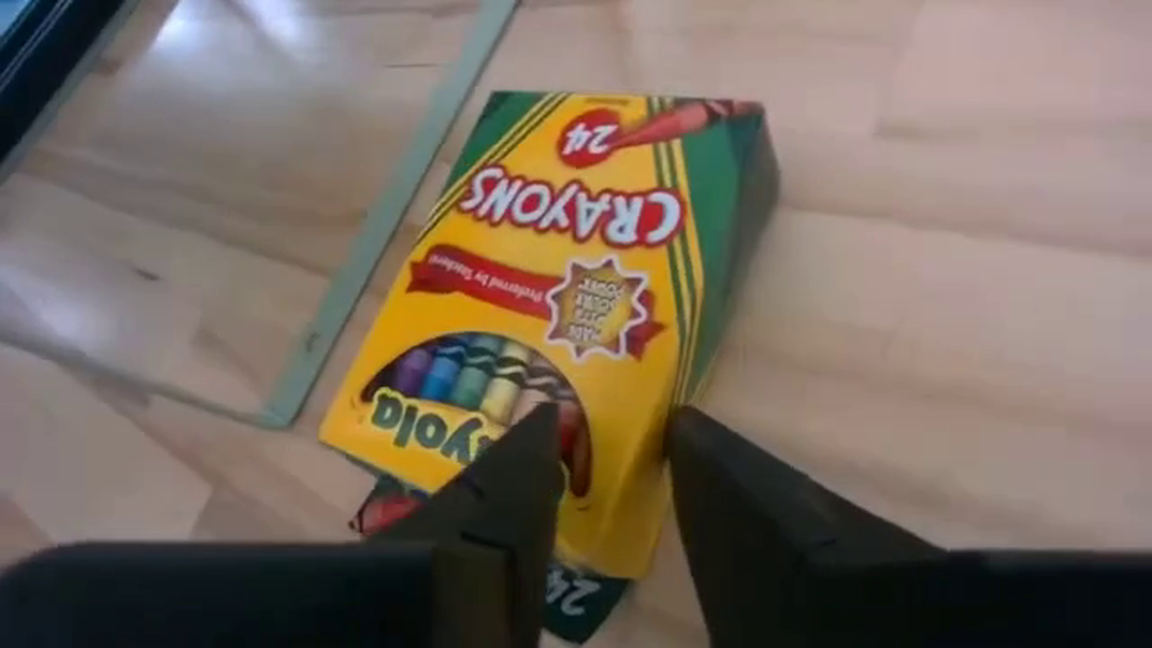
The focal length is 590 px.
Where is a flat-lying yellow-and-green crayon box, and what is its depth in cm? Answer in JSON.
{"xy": [558, 303], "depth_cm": 11.0}
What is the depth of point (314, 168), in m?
0.199
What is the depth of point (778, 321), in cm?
12.2
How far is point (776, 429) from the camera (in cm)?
11.4
